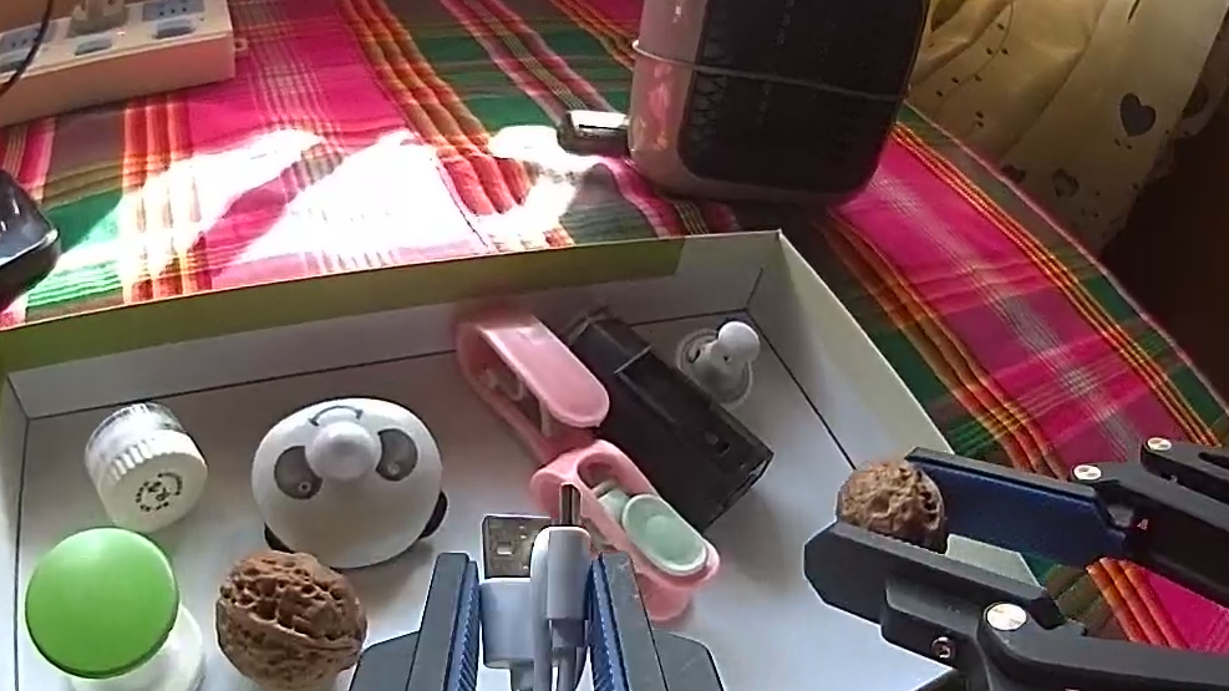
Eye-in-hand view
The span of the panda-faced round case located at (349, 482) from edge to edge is 4.6cm.
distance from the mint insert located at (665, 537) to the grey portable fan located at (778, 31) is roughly 19.5cm
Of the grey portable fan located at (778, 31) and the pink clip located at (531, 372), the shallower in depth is the pink clip.
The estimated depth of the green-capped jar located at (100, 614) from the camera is 12.6cm.
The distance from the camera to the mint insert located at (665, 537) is 17.0cm.
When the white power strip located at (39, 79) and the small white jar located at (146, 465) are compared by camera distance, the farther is the white power strip.
